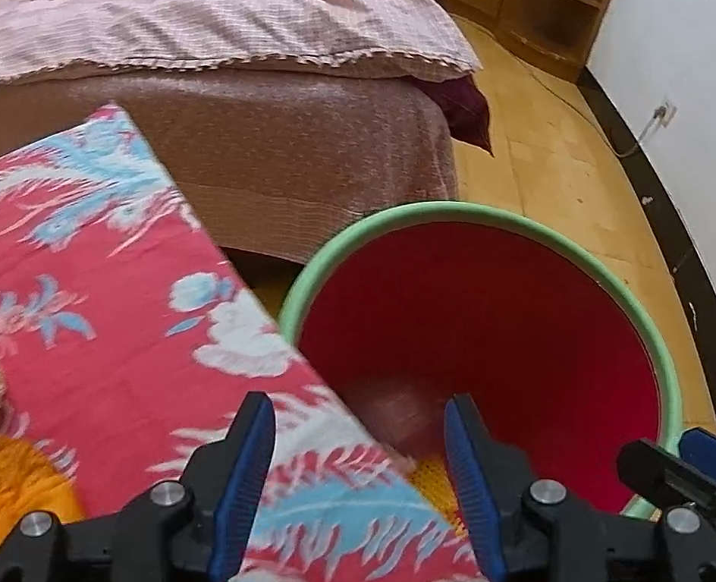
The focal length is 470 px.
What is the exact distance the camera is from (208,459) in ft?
0.294

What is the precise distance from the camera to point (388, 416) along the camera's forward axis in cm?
42.8

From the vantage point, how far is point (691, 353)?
972 millimetres

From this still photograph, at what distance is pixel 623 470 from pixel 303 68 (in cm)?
60.6

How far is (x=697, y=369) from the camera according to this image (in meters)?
0.942

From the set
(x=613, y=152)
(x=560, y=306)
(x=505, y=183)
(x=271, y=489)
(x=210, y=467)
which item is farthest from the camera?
(x=613, y=152)

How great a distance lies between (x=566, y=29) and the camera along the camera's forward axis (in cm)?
195.6

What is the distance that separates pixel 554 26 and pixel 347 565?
2573 mm

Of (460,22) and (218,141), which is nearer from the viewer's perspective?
(218,141)

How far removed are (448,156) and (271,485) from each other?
24.86 inches

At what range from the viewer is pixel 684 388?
35.32 inches

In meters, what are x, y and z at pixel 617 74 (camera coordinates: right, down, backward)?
(1.094, -0.910, -1.593)

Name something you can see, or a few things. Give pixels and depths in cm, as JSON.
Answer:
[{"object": "green-rimmed red bin", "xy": [656, 345], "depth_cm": 25.2}, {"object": "floral tablecloth", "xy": [68, 284], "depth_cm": 21.2}]

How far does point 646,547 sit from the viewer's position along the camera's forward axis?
0.209ft

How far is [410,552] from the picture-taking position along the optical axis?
0.154m

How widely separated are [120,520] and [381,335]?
0.310m

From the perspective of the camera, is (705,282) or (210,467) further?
(705,282)

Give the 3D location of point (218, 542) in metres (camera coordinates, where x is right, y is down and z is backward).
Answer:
(-0.024, 0.044, -0.070)
